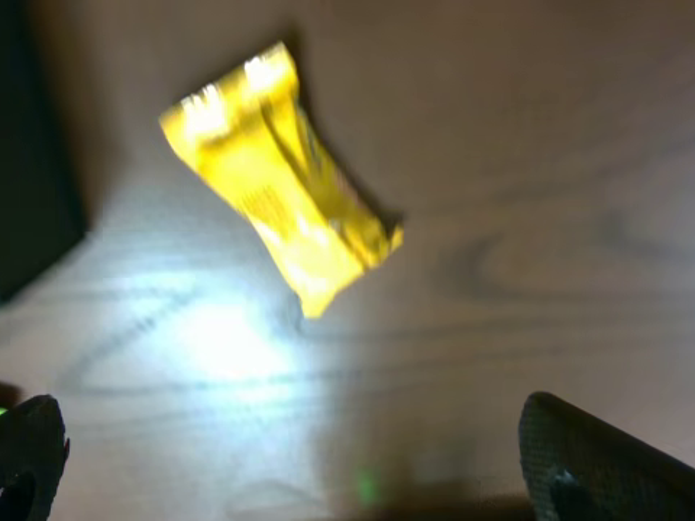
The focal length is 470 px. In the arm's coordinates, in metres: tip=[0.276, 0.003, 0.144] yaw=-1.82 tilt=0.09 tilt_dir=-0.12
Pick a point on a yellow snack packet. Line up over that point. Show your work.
Yellow snack packet: pixel (238, 130)
Where the gripper would land: (288, 244)
Offset right in the image ~ -0.023 m
Offset up in the image ~ 0.049 m
Image right, in the arm's axes = (cos(yaw), sin(yaw)) = (cos(-1.82), sin(-1.82)) = (-0.247, -0.969)
Image up, in the arm's axes = (-sin(yaw), cos(yaw)) = (0.969, -0.247)
Move = offset right * image right + offset up * image up = -0.023 * (-0.247, -0.969) + 0.049 * (0.969, -0.247) = (0.053, 0.010) m
Target = tip + move = (0.276, 0.003) + (0.053, 0.010) = (0.329, 0.013) m
Length of the move = sqrt(0.053**2 + 0.010**2) = 0.054 m
Already lined up (within 0.02 m)? 0.054 >= 0.02, so no
